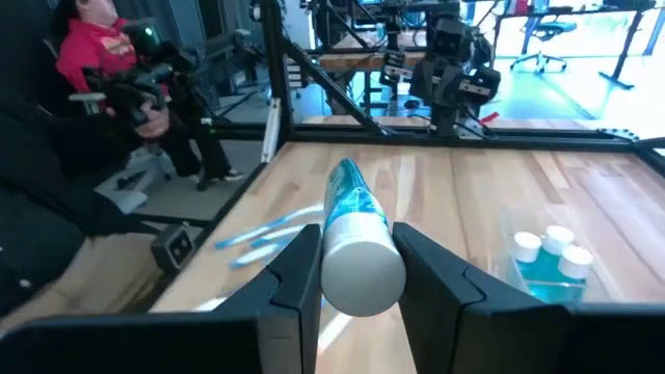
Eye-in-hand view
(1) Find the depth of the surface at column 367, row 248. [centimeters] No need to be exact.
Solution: Looks like 9 centimeters.
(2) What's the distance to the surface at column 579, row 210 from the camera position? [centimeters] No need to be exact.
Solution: It's roughly 51 centimeters from the lens.
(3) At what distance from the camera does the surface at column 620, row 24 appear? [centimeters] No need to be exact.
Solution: That's 359 centimeters.
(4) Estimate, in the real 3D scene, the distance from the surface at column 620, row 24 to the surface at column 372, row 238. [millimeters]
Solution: 4992 millimeters or so.
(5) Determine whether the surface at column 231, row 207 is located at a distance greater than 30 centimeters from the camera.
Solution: Yes
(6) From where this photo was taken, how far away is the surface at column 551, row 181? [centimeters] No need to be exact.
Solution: Looks like 59 centimeters.
